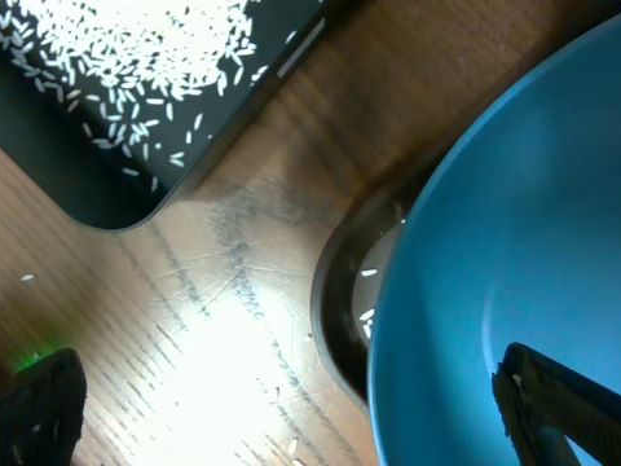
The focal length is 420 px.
[request] Is the brown tray at 329,304 positioned to the left or right of the gripper in this frame? Answer in JSON.
[reply] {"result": "right"}
[request] In the approach direction, what's the distance between the fingertips and the brown tray at 329,304, in cm? Answer in JSON.
[reply] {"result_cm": 6.2}
